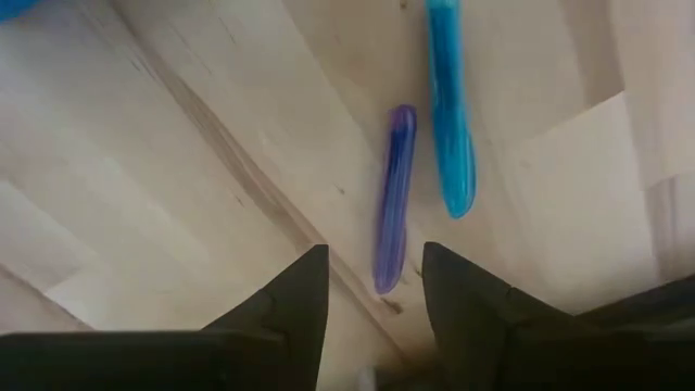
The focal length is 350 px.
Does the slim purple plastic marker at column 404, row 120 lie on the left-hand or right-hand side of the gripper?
right
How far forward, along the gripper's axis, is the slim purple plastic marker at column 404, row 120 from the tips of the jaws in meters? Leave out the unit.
0.041
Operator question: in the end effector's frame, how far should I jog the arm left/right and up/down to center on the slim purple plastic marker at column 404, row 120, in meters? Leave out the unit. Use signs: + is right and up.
0.013, 0.036
